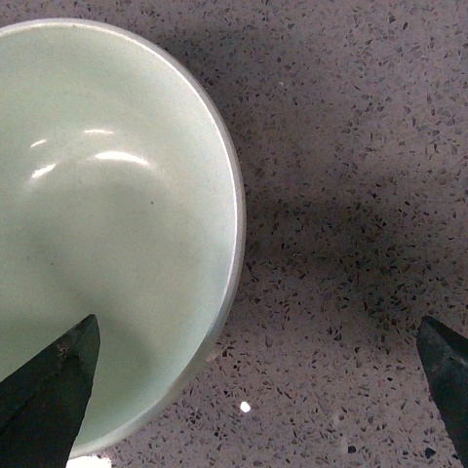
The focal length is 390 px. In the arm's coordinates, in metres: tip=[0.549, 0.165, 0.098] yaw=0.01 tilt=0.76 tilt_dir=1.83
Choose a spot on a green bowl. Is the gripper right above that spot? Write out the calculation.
Green bowl: pixel (74, 182)
Going straight down, the gripper lands at: (269, 324)
Error right in the image ≈ -0.084 m
Error up in the image ≈ 0.059 m
Image right, in the arm's axes = (cos(yaw), sin(yaw)) = (cos(0.01), sin(0.01)) = (1.000, 0.010)
Image up, in the arm's axes = (-sin(yaw), cos(yaw)) = (-0.010, 1.000)
Move = error right × image right + error up × image up = -0.084 × (1.000, 0.010) + 0.059 × (-0.010, 1.000) = (-0.085, 0.058) m
Goal = tip + move = (0.549, 0.165) + (-0.085, 0.058) = (0.464, 0.223) m
Length of the move = √((-0.085)² + 0.058²) = 0.103 m
Lined up (within 0.02 m)? 0.103 ≥ 0.02, so no
